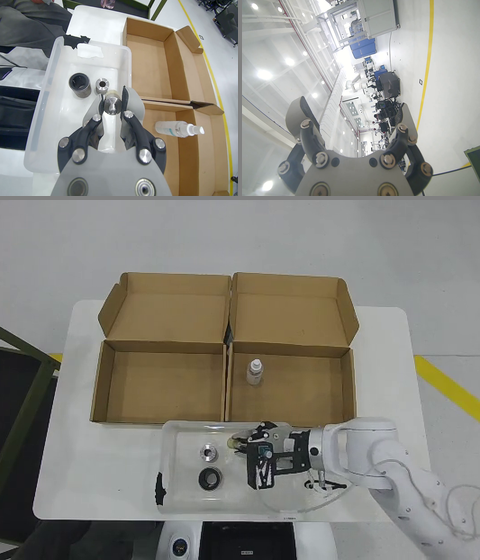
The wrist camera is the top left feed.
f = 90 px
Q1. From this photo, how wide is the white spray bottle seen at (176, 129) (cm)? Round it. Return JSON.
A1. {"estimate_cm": 4}

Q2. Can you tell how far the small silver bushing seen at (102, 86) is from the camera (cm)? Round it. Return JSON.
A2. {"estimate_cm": 27}

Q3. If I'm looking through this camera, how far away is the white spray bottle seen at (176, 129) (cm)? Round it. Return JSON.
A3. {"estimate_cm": 21}

